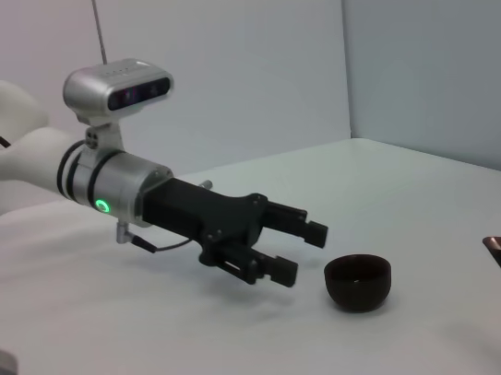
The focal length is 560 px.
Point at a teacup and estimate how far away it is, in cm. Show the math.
Position in the image: (358, 281)
Endpoints: (326, 283), (390, 283)
Size in pixels = 390 − 326 = 64 px
Physical size ≈ 4.8 cm
Distance = focal length × physical size / size in pixels = 560 × 4.8 / 64 = 42.0 cm
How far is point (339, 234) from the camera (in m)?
0.574
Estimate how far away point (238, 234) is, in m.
0.440
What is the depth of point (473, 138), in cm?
76.4
